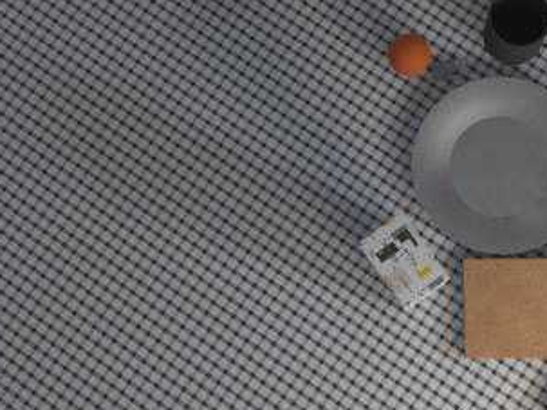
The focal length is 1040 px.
Please compute the straight-line distance between point 537,158 and the ball at 408,55. I need it in m.
0.22
How far away from the viewer does the ball at 408,55 sit (m)?
1.34
distance the plate at 500,165 and the mug at 520,24
I need it in m.
0.19
Point 383,172 and the box at 403,260: which one is nearer to the camera?
box at 403,260
